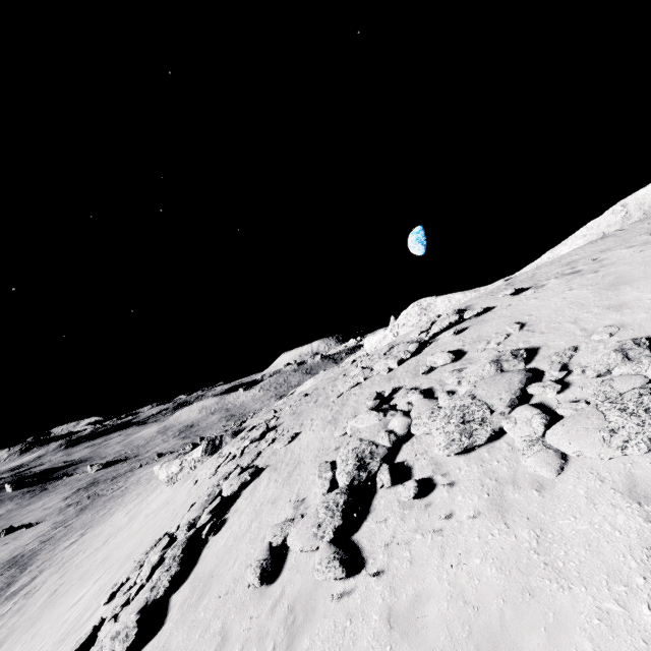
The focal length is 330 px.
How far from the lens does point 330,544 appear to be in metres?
7.42

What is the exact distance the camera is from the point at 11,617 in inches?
872

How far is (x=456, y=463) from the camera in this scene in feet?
24.4

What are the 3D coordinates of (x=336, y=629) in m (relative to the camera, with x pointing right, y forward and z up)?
(0.19, 5.91, -5.52)

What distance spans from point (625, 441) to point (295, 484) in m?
9.02

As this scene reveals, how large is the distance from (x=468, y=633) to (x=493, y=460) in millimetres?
3066

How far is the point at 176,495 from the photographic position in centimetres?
2419

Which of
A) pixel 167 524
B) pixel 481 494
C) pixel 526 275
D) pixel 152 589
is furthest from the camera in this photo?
pixel 167 524

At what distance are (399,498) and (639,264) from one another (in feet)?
30.8

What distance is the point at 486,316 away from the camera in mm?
13547

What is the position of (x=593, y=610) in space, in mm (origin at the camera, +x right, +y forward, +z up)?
(3371, 4094, -3588)

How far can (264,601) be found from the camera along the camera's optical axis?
7.41 meters

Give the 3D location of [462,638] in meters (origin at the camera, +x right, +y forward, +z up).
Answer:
(1.96, 4.67, -4.49)

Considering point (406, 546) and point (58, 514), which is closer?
point (406, 546)

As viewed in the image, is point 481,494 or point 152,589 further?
point 152,589

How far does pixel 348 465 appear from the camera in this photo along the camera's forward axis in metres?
9.16

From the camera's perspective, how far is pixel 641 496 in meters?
4.76

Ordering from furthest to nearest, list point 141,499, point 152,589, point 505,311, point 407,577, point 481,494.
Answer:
point 141,499, point 505,311, point 152,589, point 481,494, point 407,577

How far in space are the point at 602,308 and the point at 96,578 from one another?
27126 millimetres

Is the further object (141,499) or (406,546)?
(141,499)

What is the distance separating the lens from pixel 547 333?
934 cm

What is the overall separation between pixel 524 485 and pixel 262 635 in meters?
6.04

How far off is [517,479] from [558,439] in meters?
1.08
